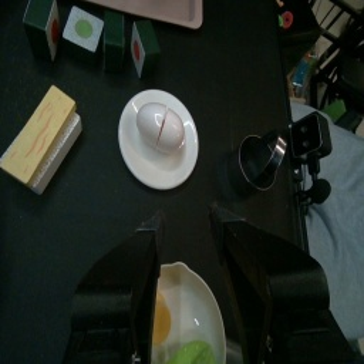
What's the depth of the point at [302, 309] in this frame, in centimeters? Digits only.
7.1
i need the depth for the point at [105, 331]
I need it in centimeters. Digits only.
6.9
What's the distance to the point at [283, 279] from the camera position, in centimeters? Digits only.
7.2
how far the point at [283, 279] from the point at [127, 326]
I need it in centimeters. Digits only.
5.1
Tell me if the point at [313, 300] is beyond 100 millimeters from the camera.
no
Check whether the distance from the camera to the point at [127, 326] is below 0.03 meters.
no
